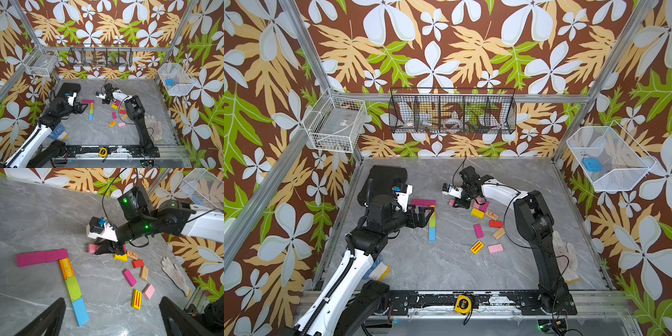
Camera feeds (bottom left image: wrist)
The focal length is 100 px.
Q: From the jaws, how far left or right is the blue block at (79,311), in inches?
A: 3.4 inches left
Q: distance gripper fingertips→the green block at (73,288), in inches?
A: 8.5 inches
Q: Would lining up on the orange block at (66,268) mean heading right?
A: nope
